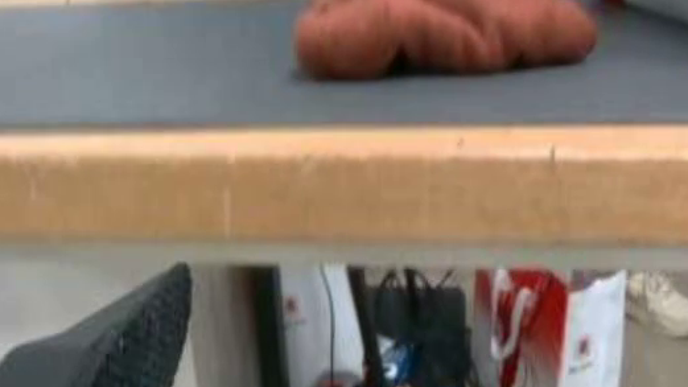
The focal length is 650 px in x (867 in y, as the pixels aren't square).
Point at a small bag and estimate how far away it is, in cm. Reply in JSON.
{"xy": [548, 336], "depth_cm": 131.2}
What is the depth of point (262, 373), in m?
1.254
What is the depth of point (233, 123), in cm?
22.7
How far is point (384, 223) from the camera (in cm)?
20.2
